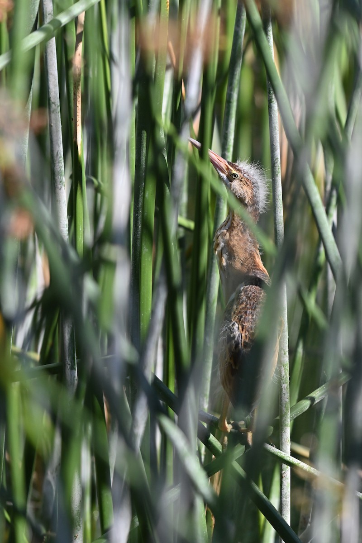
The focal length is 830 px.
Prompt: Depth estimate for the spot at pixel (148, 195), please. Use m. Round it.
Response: Estimated at 0.46 m.

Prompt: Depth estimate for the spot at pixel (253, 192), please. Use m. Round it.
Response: Estimated at 0.73 m.

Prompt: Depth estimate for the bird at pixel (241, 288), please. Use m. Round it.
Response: Estimated at 0.66 m.

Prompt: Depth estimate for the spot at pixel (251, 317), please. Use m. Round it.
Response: Estimated at 0.61 m.

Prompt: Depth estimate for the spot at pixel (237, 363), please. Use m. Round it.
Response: Estimated at 0.61 m.

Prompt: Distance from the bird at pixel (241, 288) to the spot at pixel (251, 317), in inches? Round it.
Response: 2 in

